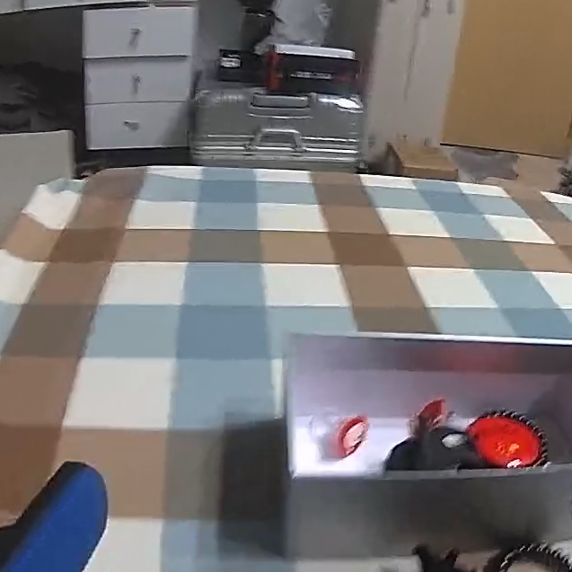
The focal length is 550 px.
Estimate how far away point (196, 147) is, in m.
1.454
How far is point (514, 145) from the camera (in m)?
2.412
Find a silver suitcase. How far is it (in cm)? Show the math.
Position in the image: (242, 127)
Opposite edges: (193, 124), (363, 132)
Size in the image = √((363 − 193)² + (132 − 124)²) = 170 px
Physical size ≈ 47.4 cm
Depth = focal length × physical size ÷ size in the image = 550 × 47.4 ÷ 170 = 153.4 cm
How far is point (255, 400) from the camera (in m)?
0.331
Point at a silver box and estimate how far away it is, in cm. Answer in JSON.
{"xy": [341, 505], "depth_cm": 22.0}
